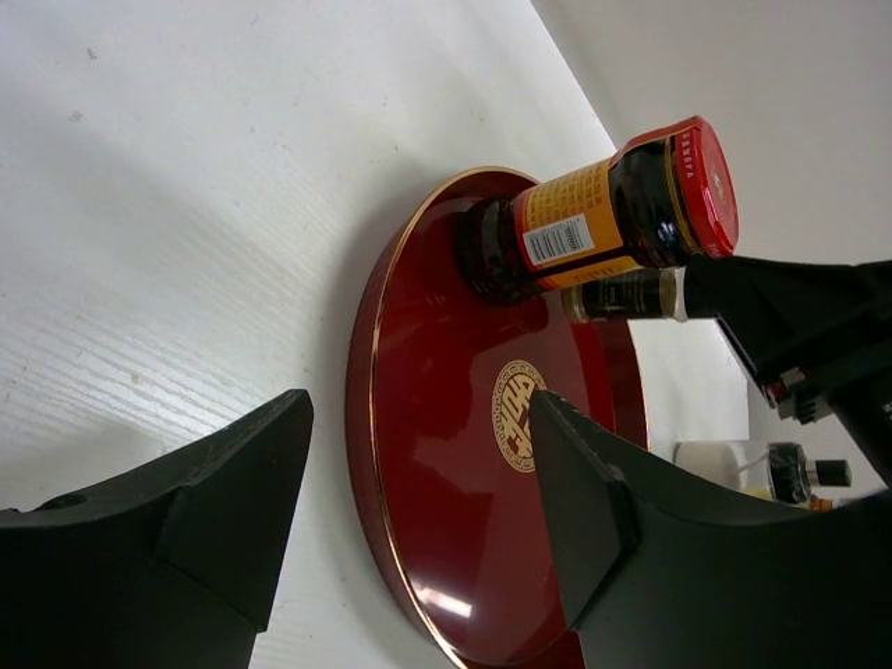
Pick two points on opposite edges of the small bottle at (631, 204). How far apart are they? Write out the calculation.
Real size ~ 14.0 cm
Edges: (456, 244), (731, 182)
Size in the image = sqrt((731 - 456)**2 + (244 - 182)**2) = 282 px
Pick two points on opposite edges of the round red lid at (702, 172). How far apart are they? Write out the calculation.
Real size ~ 6.2 cm
Edges: (689, 118), (724, 255)
Size in the image = sqrt((724 - 689)**2 + (255 - 118)**2) = 141 px
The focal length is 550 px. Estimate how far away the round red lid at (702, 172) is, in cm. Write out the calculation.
Depth = focal length * real size / size in the image = 550 * 6.2 / 141 = 24.2 cm
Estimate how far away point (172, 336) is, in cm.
18.7
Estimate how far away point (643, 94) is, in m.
0.535
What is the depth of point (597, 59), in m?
0.519
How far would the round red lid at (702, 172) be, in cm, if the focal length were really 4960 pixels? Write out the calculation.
Depth = focal length * real size / size in the image = 4960 * 6.2 / 141 = 218.1 cm
